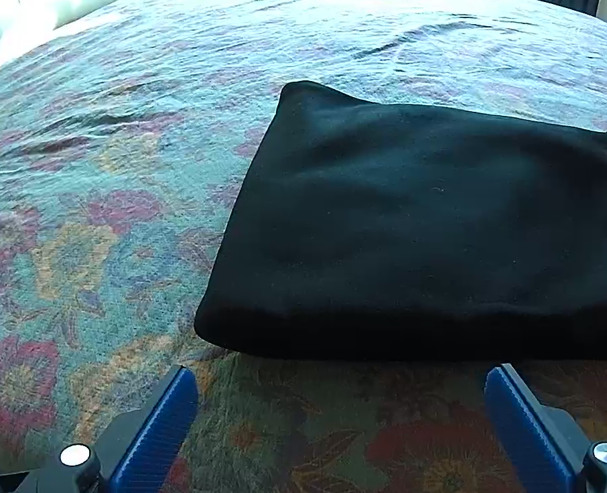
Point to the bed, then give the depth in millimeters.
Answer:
[6,187], 351 millimeters

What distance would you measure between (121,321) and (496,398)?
20.5cm

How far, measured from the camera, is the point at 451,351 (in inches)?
7.24

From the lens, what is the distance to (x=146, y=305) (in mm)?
235

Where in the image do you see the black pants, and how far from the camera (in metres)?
(448, 221), 0.210 metres

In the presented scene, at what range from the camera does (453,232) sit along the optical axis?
0.666 ft

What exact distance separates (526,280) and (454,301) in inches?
1.68

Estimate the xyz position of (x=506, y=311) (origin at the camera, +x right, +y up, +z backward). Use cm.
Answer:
(9.1, -2.9, -16.7)

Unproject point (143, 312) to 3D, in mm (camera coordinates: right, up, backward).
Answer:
(-96, -38, -232)

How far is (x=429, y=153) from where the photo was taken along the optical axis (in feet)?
0.844

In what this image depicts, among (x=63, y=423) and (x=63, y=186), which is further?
(x=63, y=186)

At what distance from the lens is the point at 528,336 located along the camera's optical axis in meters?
0.171

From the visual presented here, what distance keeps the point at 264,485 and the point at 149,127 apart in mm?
379

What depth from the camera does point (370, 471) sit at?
16.0 cm

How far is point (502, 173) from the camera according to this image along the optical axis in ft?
0.780

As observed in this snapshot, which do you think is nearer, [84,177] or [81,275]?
[81,275]

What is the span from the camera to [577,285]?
17.5 cm

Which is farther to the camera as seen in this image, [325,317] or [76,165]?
[76,165]
